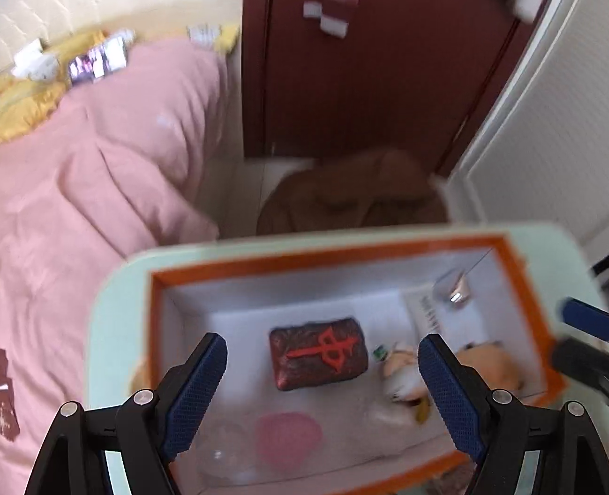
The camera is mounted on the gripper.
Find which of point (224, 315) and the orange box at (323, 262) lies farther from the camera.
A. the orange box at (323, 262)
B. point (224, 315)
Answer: B. point (224, 315)
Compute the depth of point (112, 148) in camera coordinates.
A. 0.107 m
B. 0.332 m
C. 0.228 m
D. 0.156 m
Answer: B. 0.332 m
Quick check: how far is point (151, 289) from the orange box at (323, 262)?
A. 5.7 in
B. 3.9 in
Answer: B. 3.9 in
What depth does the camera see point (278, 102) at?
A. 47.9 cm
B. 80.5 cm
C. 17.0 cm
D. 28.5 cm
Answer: B. 80.5 cm
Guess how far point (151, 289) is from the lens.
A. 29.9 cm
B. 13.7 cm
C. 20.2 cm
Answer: B. 13.7 cm
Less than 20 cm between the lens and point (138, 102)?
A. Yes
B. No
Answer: B. No
